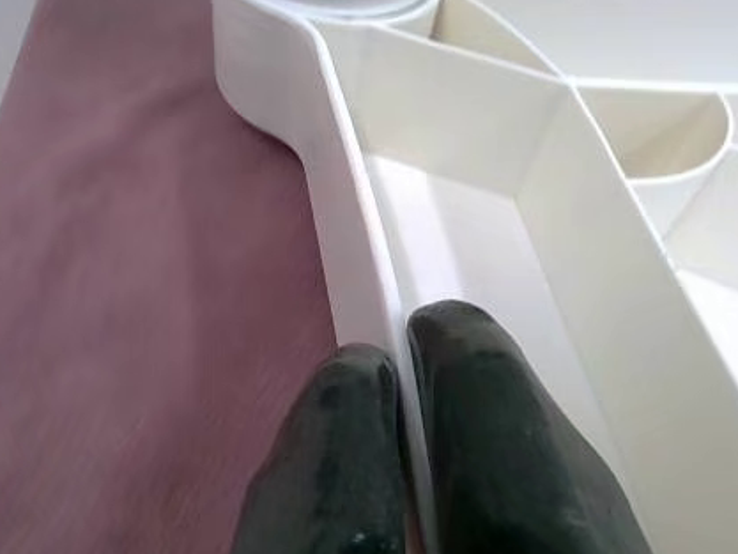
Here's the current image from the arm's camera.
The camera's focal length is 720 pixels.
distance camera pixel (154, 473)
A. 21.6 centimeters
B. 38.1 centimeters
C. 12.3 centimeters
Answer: C. 12.3 centimeters
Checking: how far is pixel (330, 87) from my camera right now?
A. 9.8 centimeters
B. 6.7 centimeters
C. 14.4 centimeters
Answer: C. 14.4 centimeters
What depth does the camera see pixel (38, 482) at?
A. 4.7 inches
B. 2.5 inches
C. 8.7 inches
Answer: A. 4.7 inches
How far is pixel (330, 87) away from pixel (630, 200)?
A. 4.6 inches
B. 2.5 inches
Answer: B. 2.5 inches
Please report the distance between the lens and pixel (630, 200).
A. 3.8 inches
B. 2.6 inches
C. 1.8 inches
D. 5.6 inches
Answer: D. 5.6 inches
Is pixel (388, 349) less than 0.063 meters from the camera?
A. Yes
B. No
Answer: B. No
